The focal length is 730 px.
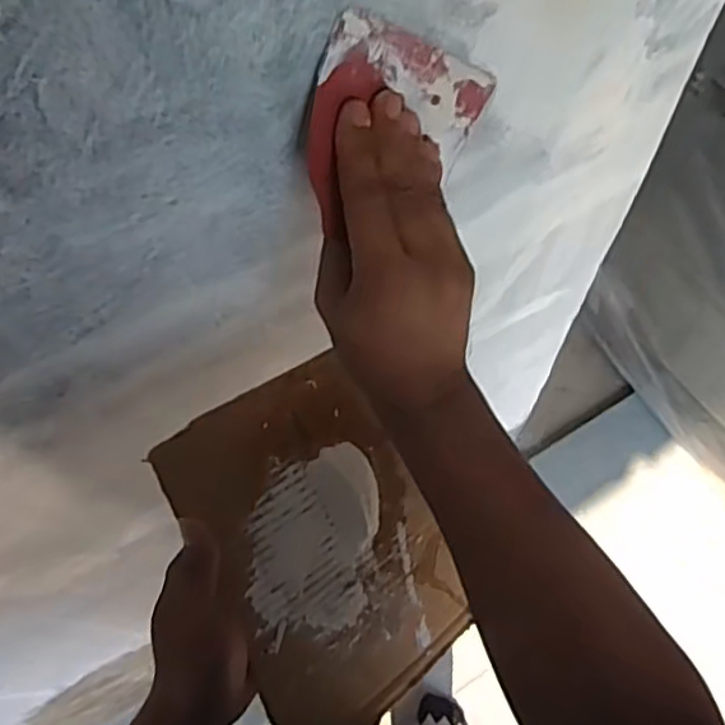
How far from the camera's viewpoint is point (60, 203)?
1.058ft

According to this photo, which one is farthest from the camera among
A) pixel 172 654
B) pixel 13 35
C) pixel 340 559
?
pixel 340 559

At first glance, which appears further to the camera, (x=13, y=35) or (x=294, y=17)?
(x=294, y=17)

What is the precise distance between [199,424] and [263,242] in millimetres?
113

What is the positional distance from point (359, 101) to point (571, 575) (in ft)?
0.864

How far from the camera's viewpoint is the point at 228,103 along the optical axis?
327 mm

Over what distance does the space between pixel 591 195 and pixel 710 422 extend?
0.877 metres

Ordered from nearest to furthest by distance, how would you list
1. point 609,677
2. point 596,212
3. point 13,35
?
point 13,35
point 609,677
point 596,212

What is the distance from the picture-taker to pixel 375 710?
1.616 feet

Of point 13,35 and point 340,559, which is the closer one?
point 13,35

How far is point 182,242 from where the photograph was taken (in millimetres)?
384

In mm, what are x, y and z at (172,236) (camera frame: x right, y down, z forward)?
(-98, -65, 376)

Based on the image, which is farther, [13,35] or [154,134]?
[154,134]

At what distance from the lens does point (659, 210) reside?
102.7 centimetres

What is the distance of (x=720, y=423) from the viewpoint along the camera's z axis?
1.293 metres

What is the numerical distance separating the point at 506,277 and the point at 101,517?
0.398m

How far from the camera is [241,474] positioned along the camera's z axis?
1.451ft

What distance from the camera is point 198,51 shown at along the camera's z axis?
0.298m

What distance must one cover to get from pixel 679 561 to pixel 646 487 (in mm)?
156

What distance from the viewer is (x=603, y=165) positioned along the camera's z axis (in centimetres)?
56.9

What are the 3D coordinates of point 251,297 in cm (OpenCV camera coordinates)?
(-7.0, -4.1, 45.9)

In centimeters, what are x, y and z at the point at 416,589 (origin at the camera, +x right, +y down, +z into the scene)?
(3.9, 16.4, 52.6)

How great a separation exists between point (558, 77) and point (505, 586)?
303 millimetres
